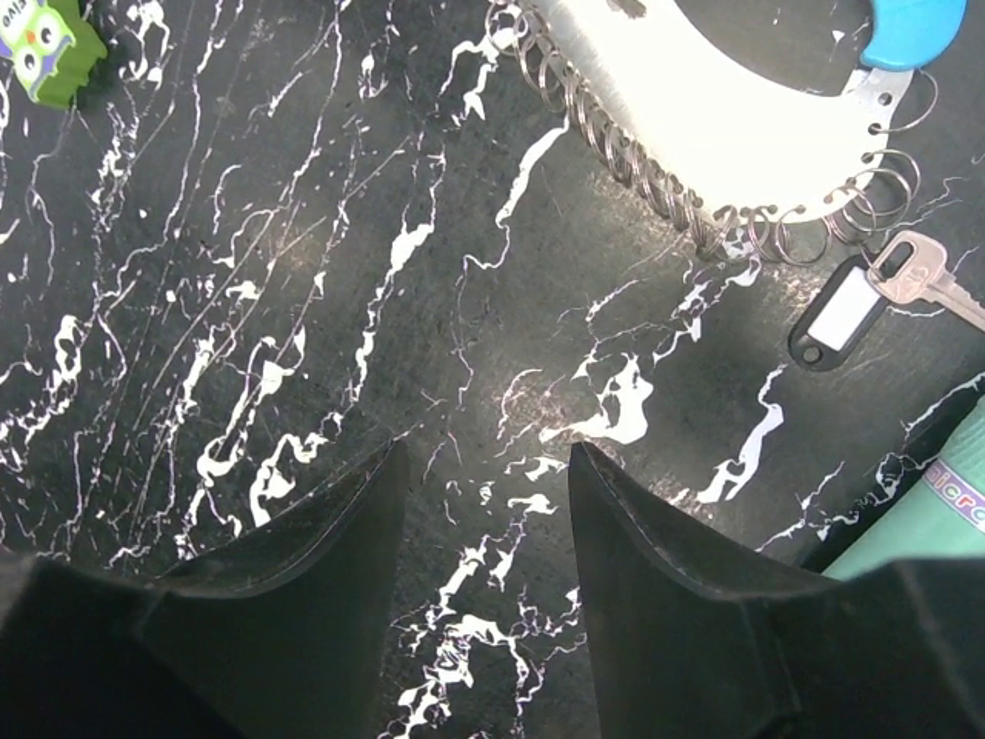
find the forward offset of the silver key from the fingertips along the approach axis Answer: 3.4 inches
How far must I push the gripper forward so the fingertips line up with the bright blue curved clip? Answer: 5.3 inches
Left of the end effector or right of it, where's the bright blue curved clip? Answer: Right
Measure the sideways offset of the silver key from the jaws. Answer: 6.2 inches right
